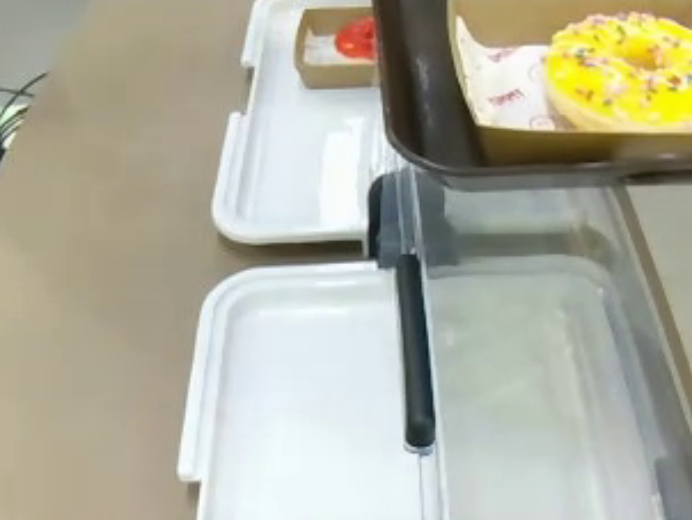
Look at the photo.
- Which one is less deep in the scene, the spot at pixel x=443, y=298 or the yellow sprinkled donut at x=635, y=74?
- the yellow sprinkled donut at x=635, y=74
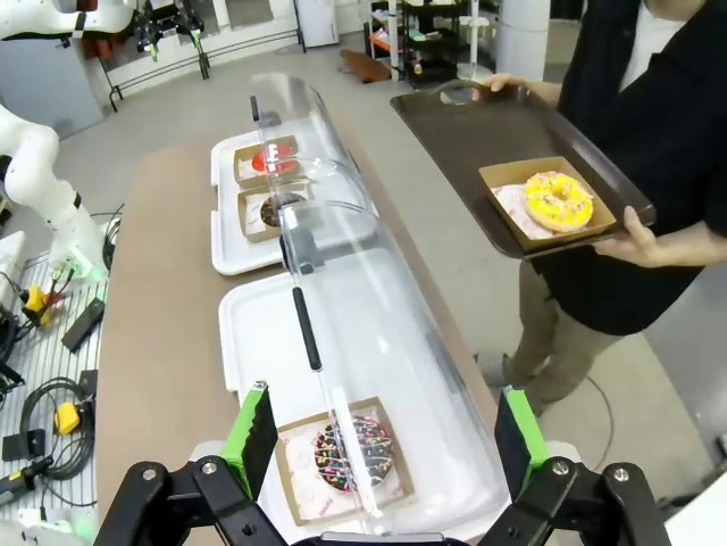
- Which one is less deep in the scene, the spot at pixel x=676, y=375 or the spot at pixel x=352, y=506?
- the spot at pixel x=352, y=506
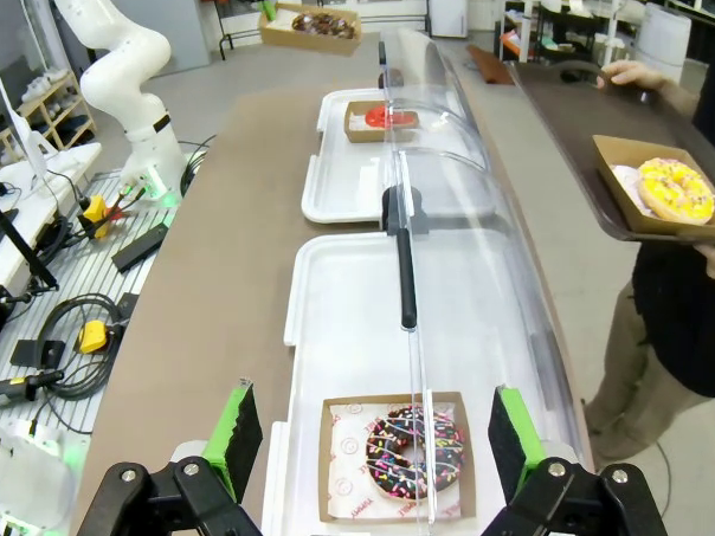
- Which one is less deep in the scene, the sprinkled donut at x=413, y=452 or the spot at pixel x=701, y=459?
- the sprinkled donut at x=413, y=452
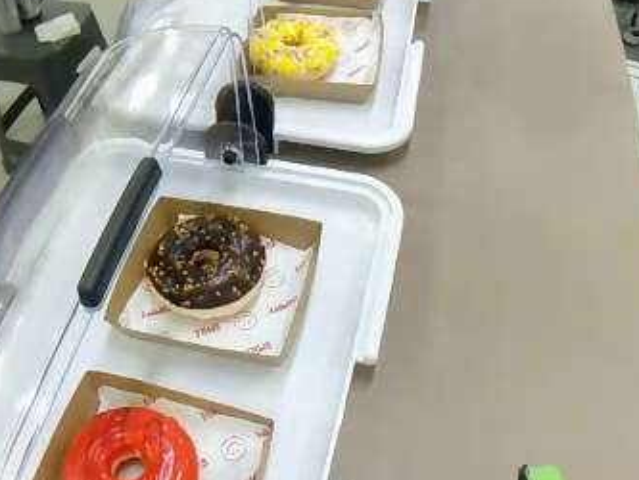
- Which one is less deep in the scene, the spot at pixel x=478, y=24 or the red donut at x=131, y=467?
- the red donut at x=131, y=467
